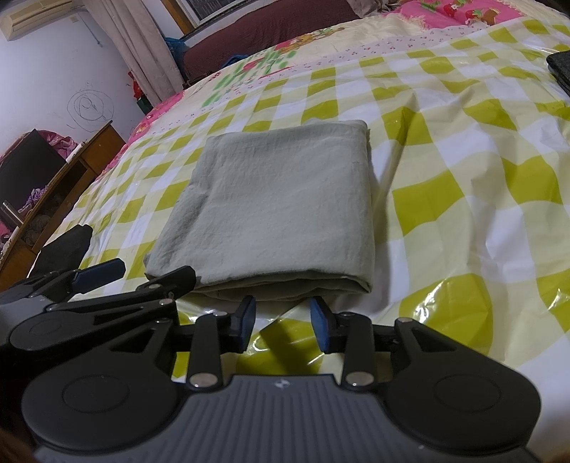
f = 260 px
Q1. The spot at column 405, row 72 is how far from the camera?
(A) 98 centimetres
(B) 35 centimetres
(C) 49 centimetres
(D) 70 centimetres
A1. (B)

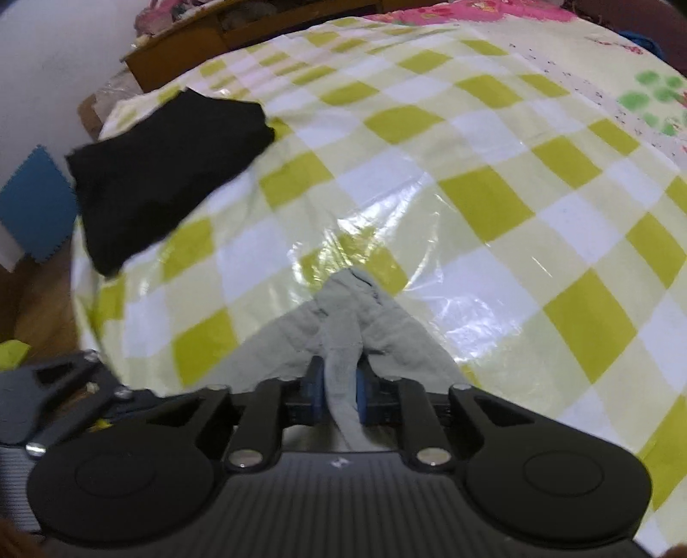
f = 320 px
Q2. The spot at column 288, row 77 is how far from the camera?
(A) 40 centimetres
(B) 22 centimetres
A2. (A)

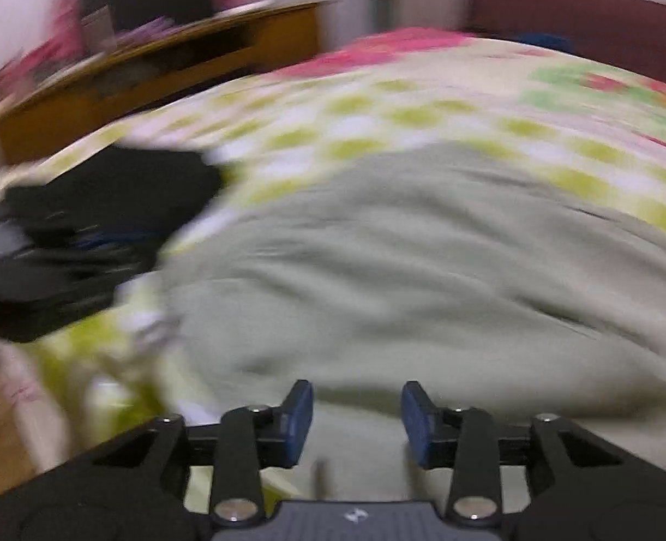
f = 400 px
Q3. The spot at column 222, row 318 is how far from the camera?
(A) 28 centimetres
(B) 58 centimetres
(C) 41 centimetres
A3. (A)

